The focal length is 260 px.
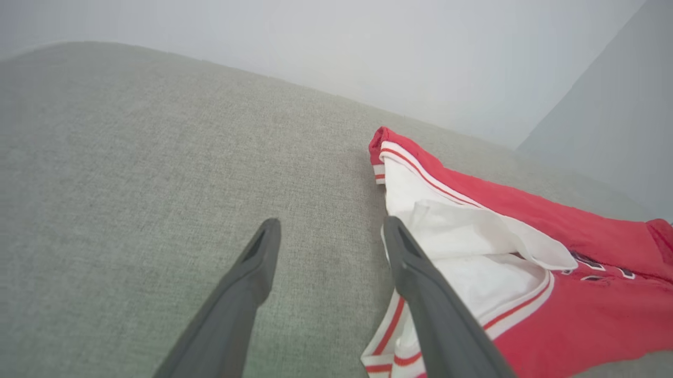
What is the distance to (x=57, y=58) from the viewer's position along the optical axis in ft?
0.913

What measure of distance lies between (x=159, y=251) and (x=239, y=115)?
0.521 feet

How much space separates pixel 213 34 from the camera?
1.665 feet

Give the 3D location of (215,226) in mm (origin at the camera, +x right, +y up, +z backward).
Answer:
(-78, -31, -167)

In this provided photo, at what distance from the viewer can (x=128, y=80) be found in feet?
0.885

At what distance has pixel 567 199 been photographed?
1.040 ft

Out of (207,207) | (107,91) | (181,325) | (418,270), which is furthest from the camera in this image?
(107,91)

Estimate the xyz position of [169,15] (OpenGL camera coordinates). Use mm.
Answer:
(-316, 313, -479)

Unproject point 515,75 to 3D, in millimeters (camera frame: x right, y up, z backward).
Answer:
(406, 231, -564)

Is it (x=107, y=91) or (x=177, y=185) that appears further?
(x=107, y=91)

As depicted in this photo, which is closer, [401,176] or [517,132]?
[401,176]

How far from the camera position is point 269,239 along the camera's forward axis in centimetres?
8.8

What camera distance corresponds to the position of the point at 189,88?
283 millimetres

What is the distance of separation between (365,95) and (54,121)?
0.517 metres

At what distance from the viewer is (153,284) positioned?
136 millimetres

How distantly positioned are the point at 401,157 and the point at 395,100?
447mm

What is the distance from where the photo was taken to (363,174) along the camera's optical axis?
0.792 ft

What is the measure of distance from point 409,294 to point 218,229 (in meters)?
0.134

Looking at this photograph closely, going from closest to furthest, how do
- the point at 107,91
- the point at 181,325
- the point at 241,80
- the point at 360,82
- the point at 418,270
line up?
the point at 418,270, the point at 181,325, the point at 107,91, the point at 241,80, the point at 360,82

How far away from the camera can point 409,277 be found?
0.074 metres

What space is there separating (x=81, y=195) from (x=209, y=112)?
0.426 feet

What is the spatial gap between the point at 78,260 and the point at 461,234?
0.760ft

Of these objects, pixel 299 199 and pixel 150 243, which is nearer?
pixel 150 243
